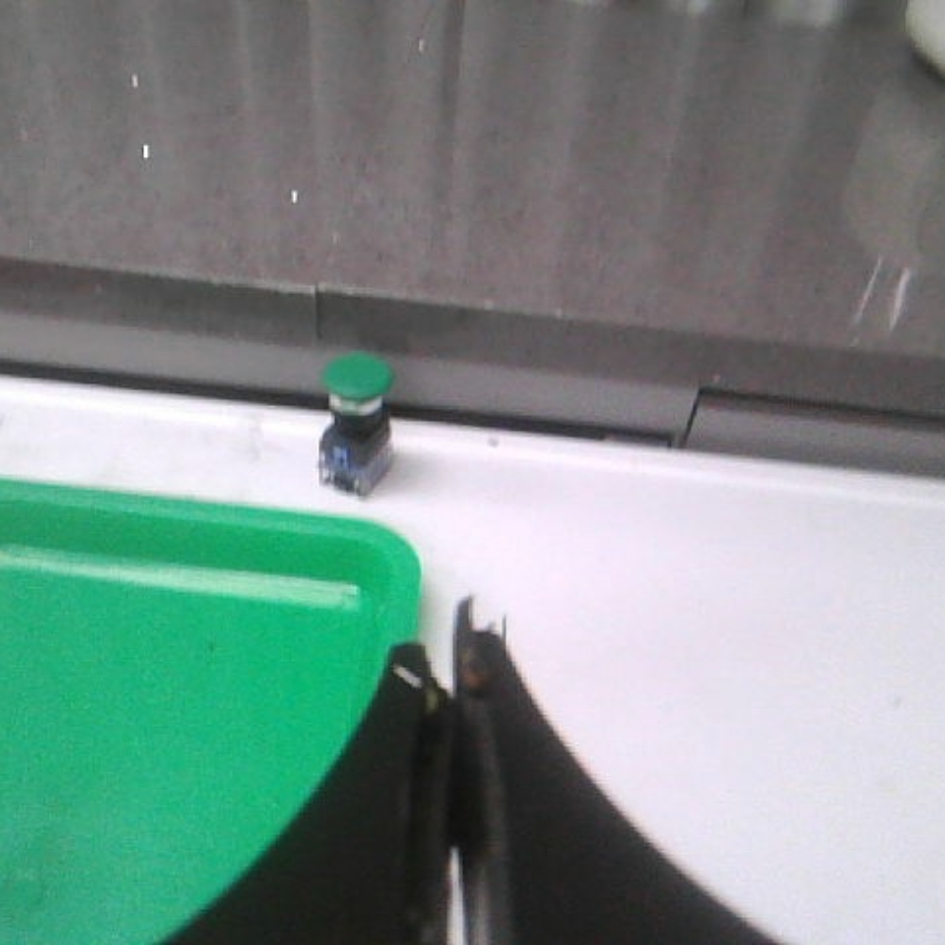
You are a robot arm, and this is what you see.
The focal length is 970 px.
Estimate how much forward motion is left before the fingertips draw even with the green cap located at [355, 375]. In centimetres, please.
39.6 centimetres
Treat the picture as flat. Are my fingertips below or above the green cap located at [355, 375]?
below
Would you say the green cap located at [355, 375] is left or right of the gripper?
left
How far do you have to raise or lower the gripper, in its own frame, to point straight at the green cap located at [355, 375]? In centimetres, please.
7.2 centimetres down
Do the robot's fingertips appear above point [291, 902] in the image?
yes
